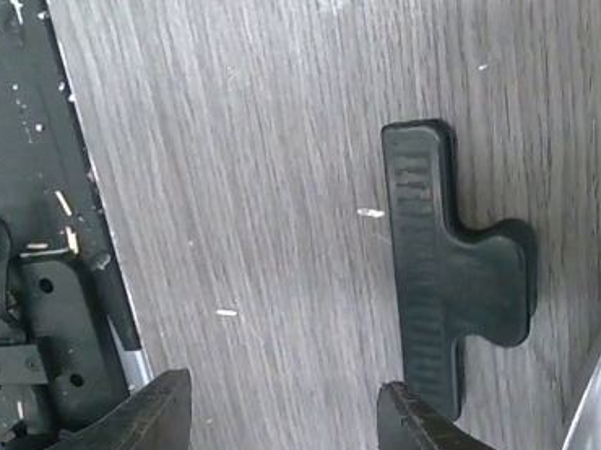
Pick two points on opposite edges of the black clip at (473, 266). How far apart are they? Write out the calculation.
True size ≈ 4.4 cm
Endpoints: (395, 274), (536, 261)
Apparent size = √((536 − 395)² + (274 − 261)²) = 142 px
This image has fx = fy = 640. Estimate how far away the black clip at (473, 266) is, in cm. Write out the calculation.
Depth = focal length × true size ÷ apparent size = 640 × 4.4 ÷ 142 = 19.8 cm
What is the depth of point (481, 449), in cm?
9.9
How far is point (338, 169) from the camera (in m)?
0.205
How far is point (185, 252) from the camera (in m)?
0.230
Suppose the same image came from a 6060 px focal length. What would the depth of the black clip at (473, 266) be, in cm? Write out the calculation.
Depth = focal length × true size ÷ apparent size = 6060 × 4.4 ÷ 142 = 187.8 cm
